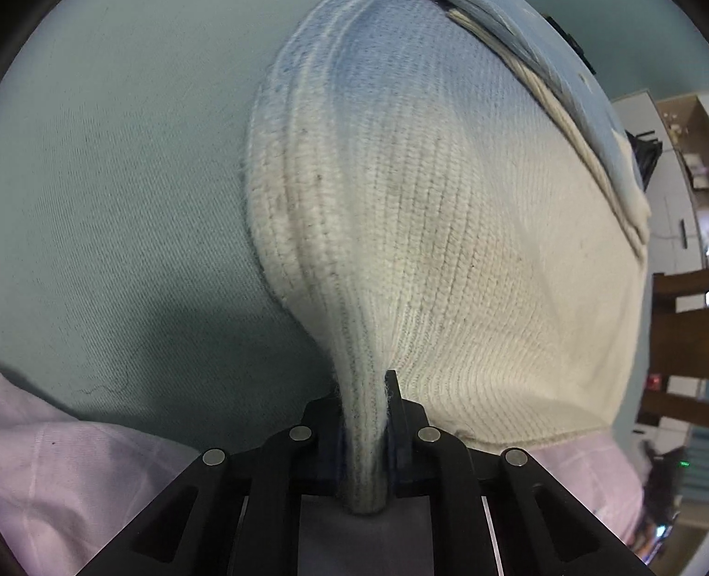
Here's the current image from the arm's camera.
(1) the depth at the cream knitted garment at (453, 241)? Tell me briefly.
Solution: The cream knitted garment at (453, 241) has a depth from the camera of 0.138 metres.
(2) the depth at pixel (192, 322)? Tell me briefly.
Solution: Pixel (192, 322) has a depth from the camera of 0.109 metres.
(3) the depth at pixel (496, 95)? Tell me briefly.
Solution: Pixel (496, 95) has a depth from the camera of 0.174 metres.
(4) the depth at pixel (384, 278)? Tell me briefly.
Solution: Pixel (384, 278) has a depth from the camera of 0.131 metres.
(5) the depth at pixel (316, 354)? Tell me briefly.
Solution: Pixel (316, 354) has a depth from the camera of 0.123 metres.
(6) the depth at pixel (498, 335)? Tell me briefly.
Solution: Pixel (498, 335) has a depth from the camera of 0.144 metres.
